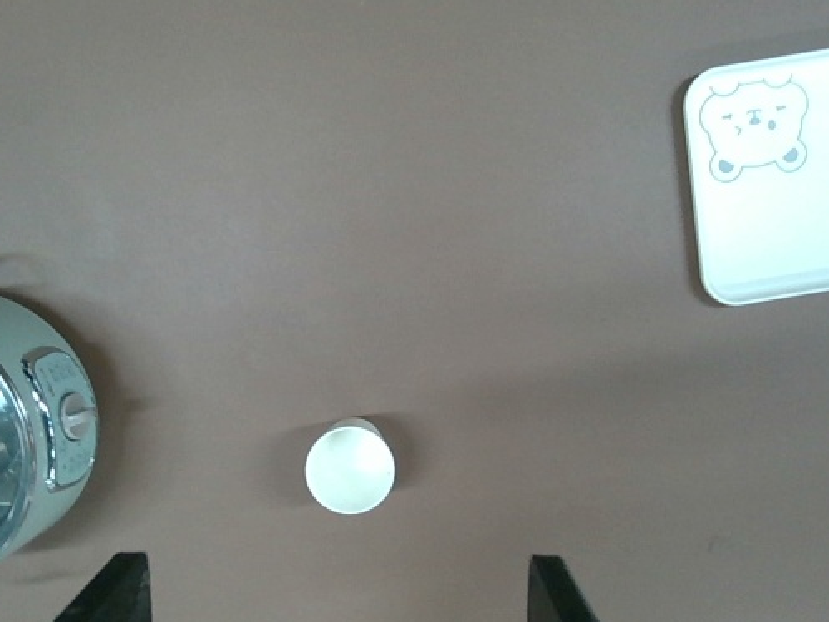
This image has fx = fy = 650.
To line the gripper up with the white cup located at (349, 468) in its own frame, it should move 1 inch left and 3 inches down.
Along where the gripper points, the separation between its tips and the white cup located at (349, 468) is 15 inches.
